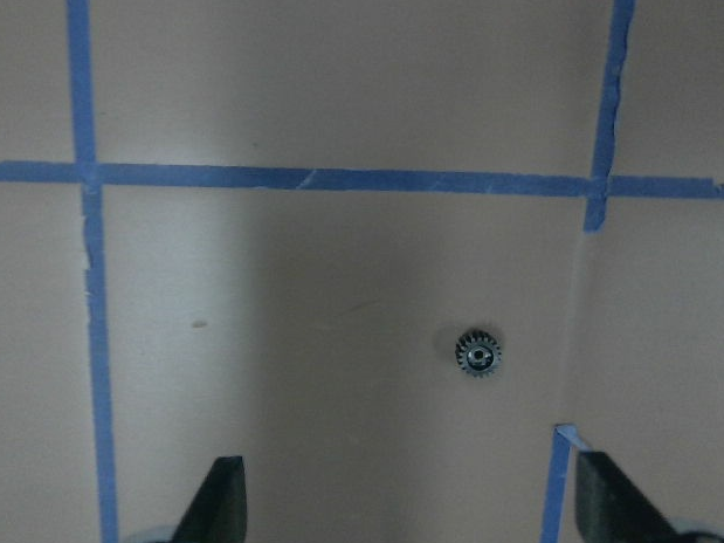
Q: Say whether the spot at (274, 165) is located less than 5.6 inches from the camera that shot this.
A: no
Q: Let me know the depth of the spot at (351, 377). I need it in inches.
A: roughly 10.8 inches
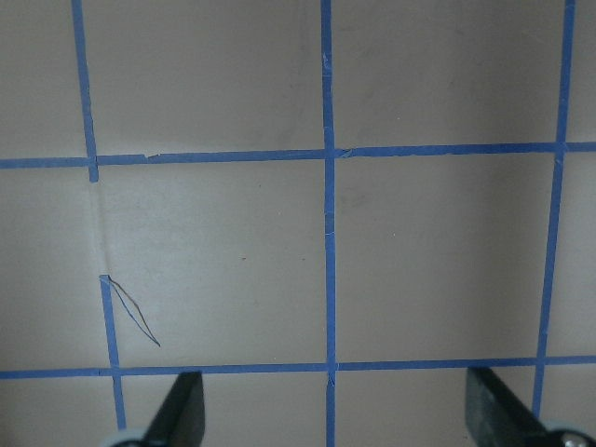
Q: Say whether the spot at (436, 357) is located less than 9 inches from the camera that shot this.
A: no
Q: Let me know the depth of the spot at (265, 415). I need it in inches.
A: roughly 19.9 inches
